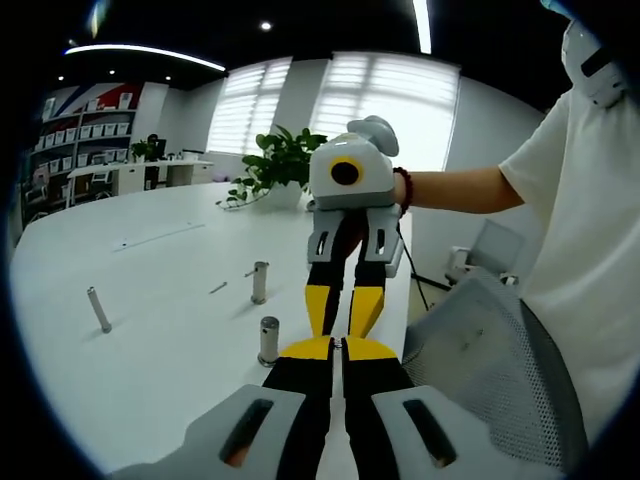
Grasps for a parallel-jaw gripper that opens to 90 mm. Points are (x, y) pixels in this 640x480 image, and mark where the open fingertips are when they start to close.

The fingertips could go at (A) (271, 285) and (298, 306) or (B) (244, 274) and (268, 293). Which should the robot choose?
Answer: B

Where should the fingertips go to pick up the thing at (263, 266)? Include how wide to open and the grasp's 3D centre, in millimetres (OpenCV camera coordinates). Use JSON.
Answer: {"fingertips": [[234, 280], [282, 285]], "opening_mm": 73, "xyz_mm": [-113, 59, 295]}

